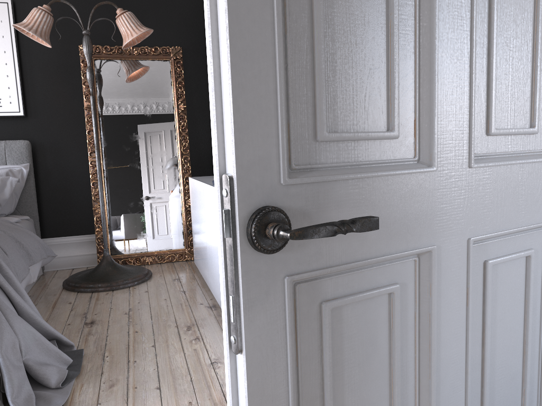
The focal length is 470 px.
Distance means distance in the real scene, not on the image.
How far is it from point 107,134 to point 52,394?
299 centimetres

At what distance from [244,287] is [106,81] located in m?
4.40

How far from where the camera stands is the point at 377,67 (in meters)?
0.89

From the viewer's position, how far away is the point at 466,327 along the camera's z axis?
108 cm

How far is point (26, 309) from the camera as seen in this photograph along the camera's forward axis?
254cm

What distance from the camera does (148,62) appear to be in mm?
4723

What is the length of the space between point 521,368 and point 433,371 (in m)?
0.40

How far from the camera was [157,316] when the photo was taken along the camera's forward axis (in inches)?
128

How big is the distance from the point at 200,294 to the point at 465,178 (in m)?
2.95

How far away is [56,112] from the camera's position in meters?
4.57

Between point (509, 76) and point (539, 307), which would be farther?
point (539, 307)

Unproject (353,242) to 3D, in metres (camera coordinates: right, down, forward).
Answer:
(0.15, 0.06, 0.87)

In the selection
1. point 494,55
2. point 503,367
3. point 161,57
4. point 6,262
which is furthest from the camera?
point 161,57

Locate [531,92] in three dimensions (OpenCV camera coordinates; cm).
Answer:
(64, -30, 116)

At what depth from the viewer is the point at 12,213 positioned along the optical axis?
4.41 meters

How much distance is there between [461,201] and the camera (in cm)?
102

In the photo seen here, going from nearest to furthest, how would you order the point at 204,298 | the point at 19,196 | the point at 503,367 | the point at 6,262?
1. the point at 503,367
2. the point at 6,262
3. the point at 204,298
4. the point at 19,196

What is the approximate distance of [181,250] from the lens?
486cm

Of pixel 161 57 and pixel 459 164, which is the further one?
pixel 161 57

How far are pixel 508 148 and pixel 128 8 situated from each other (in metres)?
4.45

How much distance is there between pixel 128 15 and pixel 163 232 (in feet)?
6.75

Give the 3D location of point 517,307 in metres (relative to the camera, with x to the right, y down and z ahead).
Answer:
(0.64, 0.25, 1.22)

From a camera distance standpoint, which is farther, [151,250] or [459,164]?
[151,250]
